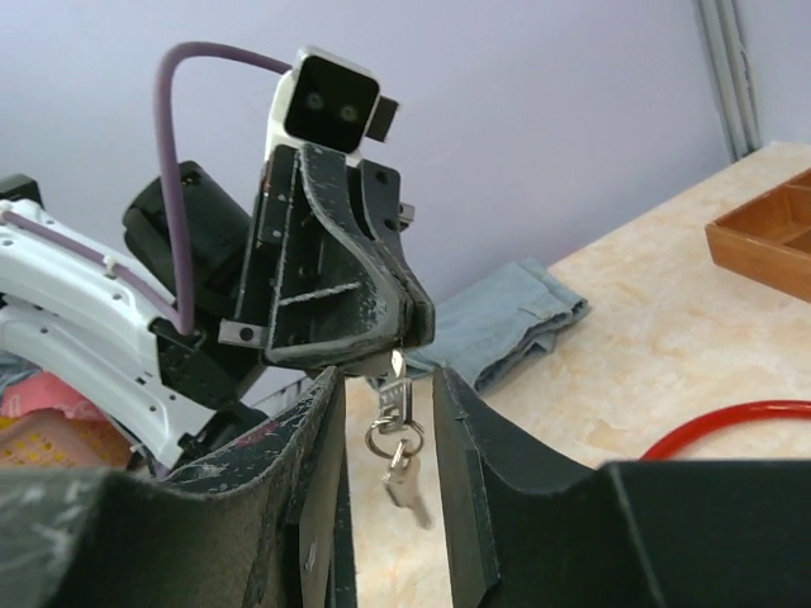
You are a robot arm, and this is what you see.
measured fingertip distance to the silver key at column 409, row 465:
2.7 centimeters.
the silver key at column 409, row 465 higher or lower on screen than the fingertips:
Lower.
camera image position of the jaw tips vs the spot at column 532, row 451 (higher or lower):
Higher.
